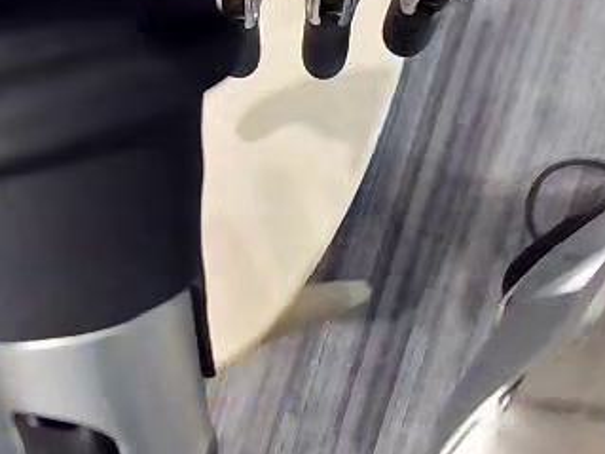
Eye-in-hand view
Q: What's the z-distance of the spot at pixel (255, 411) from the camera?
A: approximately 635 millimeters
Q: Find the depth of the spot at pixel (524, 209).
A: approximately 575 millimeters
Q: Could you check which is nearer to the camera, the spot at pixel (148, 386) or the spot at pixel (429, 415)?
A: the spot at pixel (148, 386)
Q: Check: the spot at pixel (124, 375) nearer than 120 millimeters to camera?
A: yes
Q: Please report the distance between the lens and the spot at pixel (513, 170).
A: approximately 576 millimeters
